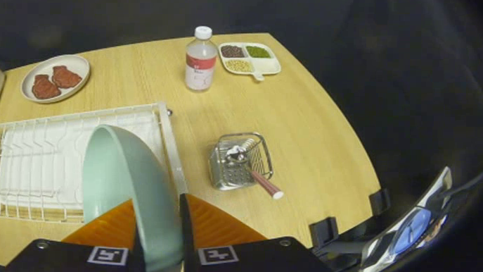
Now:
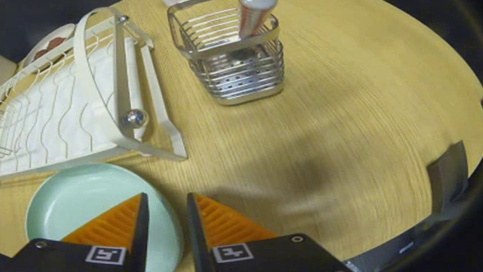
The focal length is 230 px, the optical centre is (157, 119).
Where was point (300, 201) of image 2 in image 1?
hidden
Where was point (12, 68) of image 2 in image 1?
[0, 79]
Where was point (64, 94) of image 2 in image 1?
[82, 145]
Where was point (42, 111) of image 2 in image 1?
[55, 153]
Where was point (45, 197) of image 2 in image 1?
hidden
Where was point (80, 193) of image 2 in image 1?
hidden
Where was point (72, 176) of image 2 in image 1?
hidden
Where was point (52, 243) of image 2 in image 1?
on the gripper
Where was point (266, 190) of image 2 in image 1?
hidden
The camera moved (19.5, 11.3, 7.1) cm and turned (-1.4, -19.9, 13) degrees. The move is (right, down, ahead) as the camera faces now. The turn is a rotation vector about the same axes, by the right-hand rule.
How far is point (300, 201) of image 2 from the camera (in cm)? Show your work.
Match in image 1: hidden, so can't triangulate
Depth by eye: about 16.3 cm
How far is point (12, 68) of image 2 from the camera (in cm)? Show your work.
Match in image 1: (0, 79)
Lens distortion: too large to triangulate
Depth by eye: about 61.0 cm
